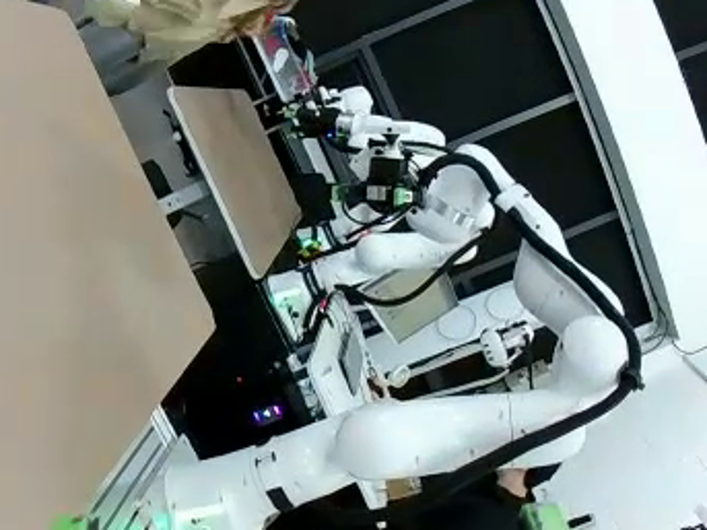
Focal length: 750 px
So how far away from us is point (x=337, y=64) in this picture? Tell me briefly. Point (x=337, y=64) is at a depth of 169 inches.
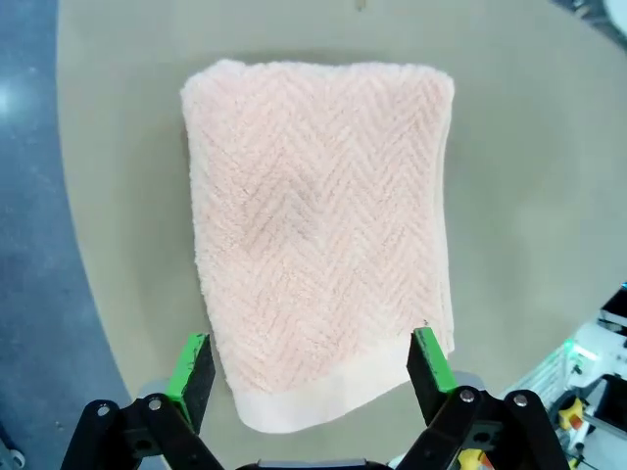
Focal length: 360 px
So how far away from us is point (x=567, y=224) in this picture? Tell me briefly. Point (x=567, y=224) is at a depth of 18 inches.
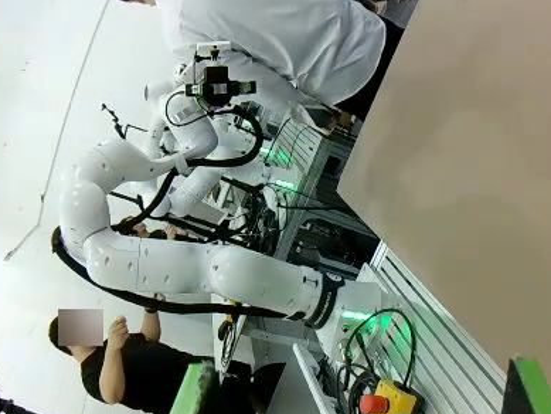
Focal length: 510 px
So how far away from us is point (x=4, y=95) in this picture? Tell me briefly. Point (x=4, y=95) is at a depth of 138 inches.
